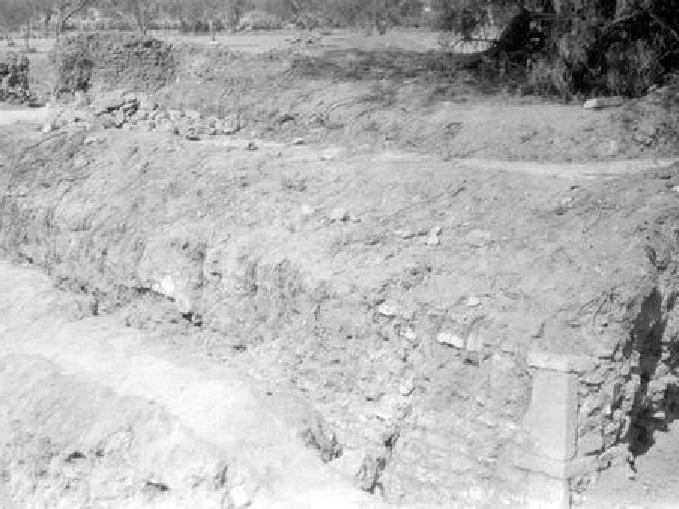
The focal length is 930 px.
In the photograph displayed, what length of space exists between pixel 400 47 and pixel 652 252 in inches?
347

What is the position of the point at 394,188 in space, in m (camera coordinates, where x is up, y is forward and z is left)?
(0.50, 7.12, -0.42)

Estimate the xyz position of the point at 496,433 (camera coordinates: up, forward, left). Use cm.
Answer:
(-105, 547, -92)

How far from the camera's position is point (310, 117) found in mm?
9735

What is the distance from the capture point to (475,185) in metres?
6.88

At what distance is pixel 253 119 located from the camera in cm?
1022

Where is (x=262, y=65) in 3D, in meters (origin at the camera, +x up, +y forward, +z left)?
(2.29, 11.31, 0.94)

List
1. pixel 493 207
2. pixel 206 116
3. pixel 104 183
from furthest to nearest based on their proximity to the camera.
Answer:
pixel 206 116, pixel 104 183, pixel 493 207

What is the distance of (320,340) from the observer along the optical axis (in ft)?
20.7

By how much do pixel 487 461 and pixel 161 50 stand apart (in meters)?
8.51

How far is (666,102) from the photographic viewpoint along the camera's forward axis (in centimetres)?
857

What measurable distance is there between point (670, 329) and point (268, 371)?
270cm

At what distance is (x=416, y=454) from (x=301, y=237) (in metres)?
1.87

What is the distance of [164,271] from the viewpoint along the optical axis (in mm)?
7301

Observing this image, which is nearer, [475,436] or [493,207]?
[475,436]

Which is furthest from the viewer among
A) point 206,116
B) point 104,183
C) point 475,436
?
point 206,116

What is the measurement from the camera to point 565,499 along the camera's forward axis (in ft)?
17.4

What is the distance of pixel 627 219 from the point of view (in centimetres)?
596

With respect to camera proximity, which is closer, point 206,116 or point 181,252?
point 181,252

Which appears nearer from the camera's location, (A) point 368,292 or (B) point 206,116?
(A) point 368,292

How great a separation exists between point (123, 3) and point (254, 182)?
30720 mm

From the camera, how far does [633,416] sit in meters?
5.87

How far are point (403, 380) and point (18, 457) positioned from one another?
102 inches
